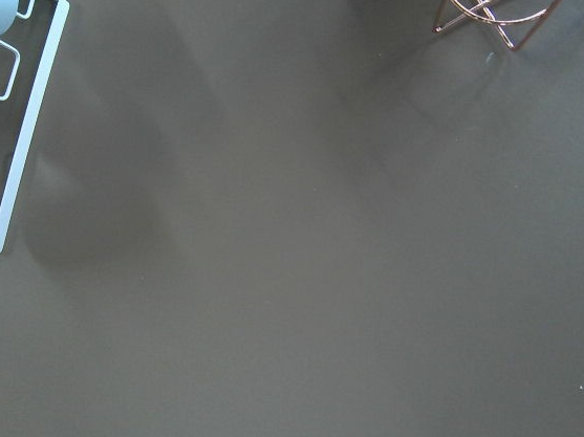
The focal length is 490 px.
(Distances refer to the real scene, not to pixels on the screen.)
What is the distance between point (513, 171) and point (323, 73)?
162mm

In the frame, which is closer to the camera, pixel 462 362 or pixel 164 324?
pixel 462 362

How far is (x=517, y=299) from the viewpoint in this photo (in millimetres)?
359

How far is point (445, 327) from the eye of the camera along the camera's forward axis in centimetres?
36.3

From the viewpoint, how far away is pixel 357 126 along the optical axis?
38.3 cm

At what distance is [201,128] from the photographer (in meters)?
0.397

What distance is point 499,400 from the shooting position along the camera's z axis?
1.162 feet

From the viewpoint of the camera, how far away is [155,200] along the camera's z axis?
0.396 metres

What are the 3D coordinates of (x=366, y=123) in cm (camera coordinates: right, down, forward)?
(5.8, -7.4, 38.2)

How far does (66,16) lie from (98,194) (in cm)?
16.0

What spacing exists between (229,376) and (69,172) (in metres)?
0.215

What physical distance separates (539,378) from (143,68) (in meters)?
0.390

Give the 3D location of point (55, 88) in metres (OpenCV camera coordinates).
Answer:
(-0.203, -0.112, 0.414)

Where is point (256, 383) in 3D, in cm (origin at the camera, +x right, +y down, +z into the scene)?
(-2.7, 12.7, 37.4)

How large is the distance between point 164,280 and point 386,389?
19.1cm

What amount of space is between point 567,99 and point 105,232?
14.71 inches

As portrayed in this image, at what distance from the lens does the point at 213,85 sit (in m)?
0.399

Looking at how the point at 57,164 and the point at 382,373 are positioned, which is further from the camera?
the point at 57,164

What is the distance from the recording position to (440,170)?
37.3 cm

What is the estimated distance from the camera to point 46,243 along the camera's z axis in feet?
1.322
